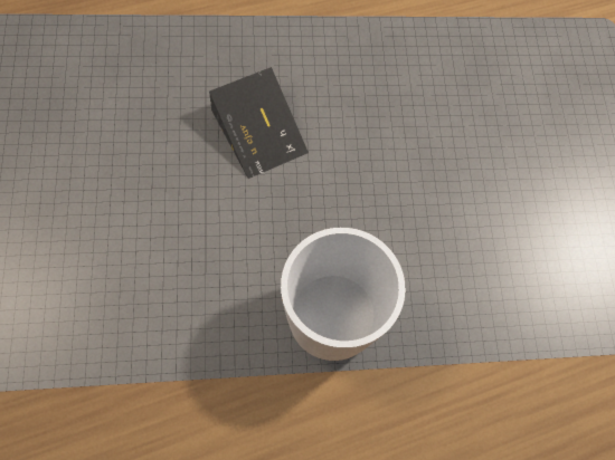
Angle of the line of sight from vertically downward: 21 degrees
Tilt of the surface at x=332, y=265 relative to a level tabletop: 84 degrees
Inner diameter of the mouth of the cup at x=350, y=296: 7.2 cm
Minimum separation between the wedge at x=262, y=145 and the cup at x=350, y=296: 9.4 cm
